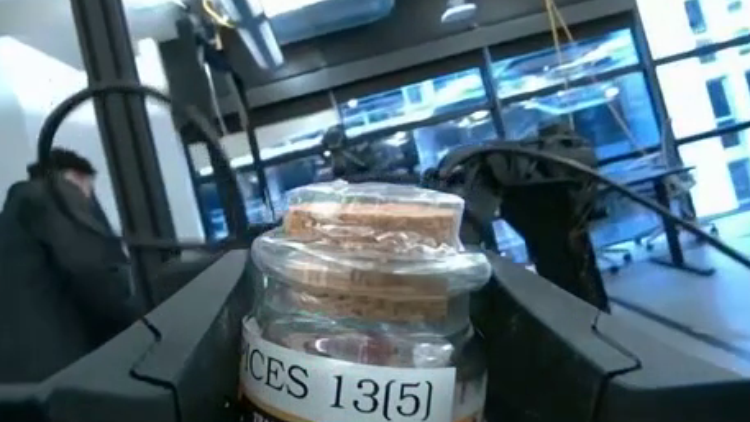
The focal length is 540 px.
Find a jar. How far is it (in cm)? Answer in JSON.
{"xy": [365, 373], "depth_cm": 7.2}
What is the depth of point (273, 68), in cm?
425.4
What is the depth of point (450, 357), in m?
0.076
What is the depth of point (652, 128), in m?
4.225
